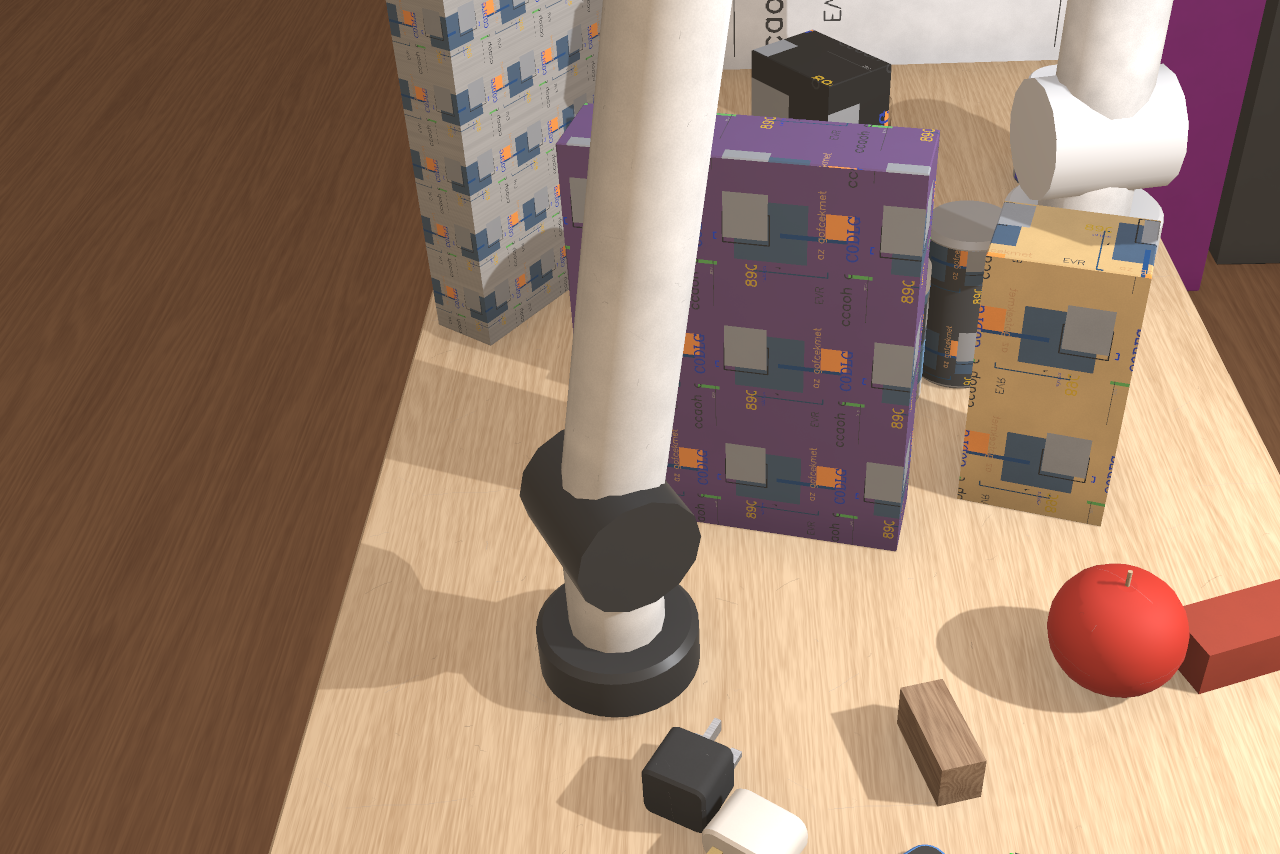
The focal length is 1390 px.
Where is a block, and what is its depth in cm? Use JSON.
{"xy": [941, 742], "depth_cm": 72.3}
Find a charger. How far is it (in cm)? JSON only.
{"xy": [689, 777], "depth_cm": 70.7}
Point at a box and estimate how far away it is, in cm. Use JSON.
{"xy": [796, 323], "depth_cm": 79.5}
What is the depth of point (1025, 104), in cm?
110.3
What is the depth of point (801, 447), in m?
0.849
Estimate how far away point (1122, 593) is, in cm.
74.7
